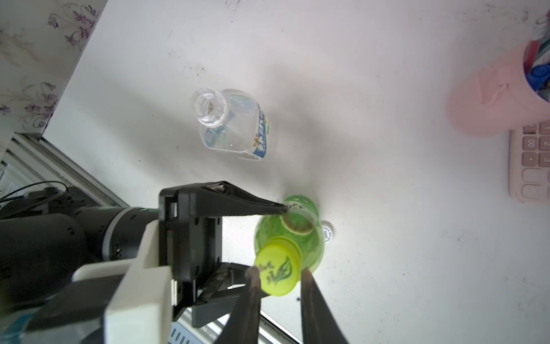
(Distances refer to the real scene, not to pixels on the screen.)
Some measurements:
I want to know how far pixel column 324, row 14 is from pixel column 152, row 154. around 419 millimeters
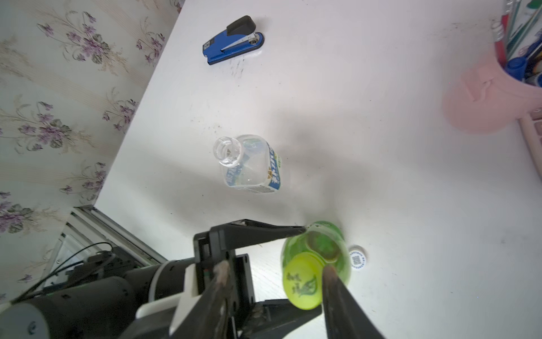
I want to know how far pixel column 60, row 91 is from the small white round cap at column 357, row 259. around 752 millimeters
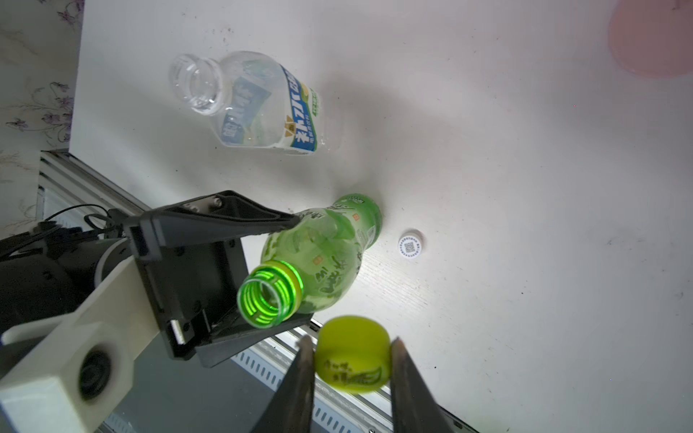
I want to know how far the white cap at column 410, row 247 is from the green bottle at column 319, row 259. around 185 millimeters
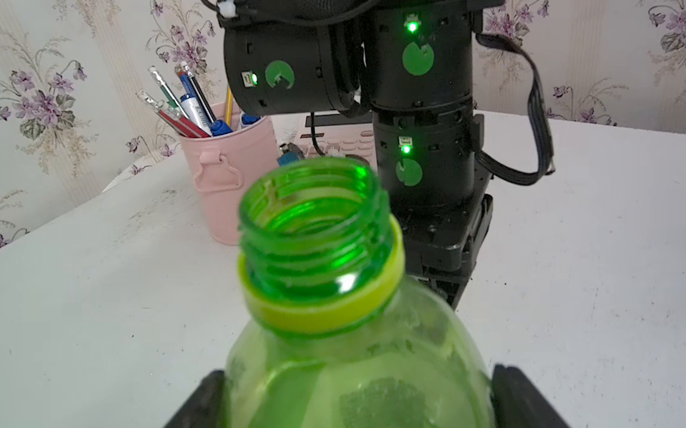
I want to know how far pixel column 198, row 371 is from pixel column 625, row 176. around 447 millimeters
